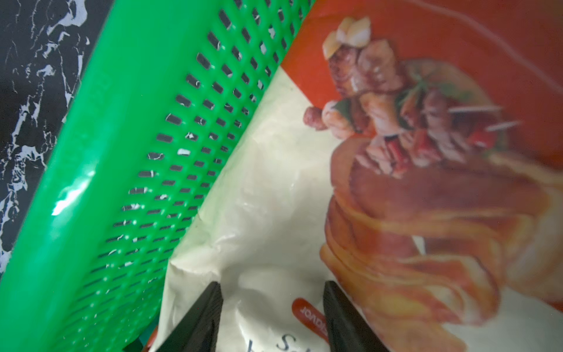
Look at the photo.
> Measure the gap from the fingertips to the basket at x=184, y=62. [centimeters]
9.7 cm from the fingertips.
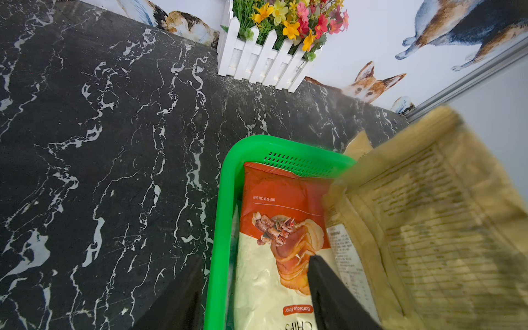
> Measure the gap from the fingertips to the basket at x=299, y=158. [centimeters]
21.1 cm from the fingertips.
